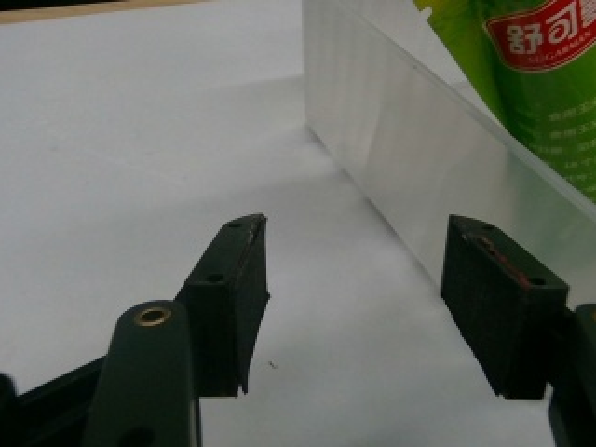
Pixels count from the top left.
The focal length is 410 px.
Measured from the camera, the farther of the pouch at (593, 112) and the tray wall at (405, 148) is the tray wall.
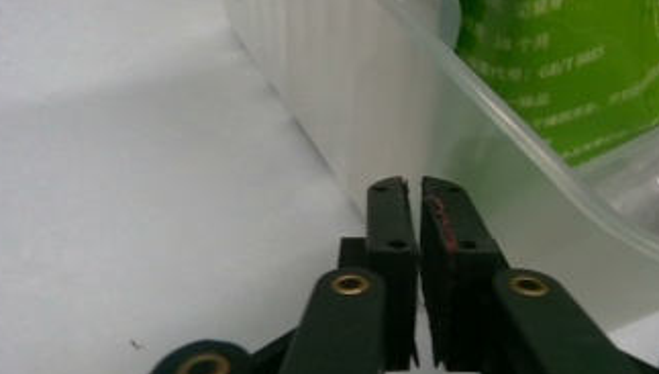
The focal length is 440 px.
Measured from the camera, the farther of the tub wall at (345, 76) and the point at (455, 231) is the tub wall at (345, 76).
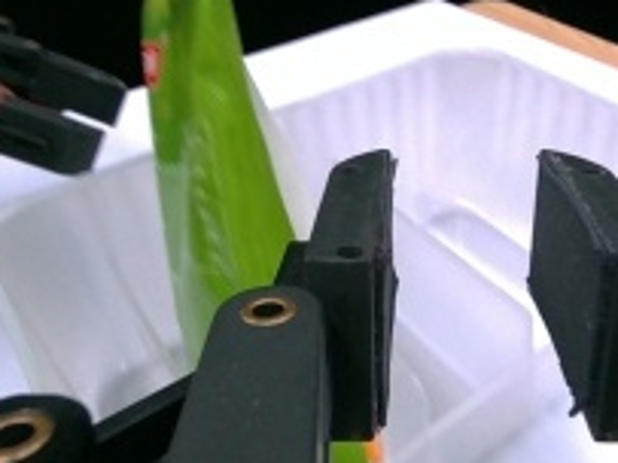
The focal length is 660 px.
Measured from the camera, the farther of the point at (494, 351) and the point at (512, 172) is the point at (512, 172).
